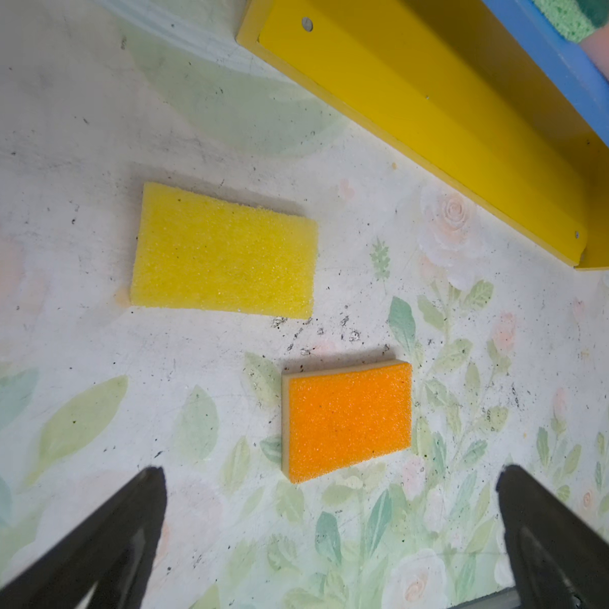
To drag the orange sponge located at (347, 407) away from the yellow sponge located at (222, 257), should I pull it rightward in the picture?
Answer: Yes
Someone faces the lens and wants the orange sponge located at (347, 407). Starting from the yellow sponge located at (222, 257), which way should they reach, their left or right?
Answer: Left
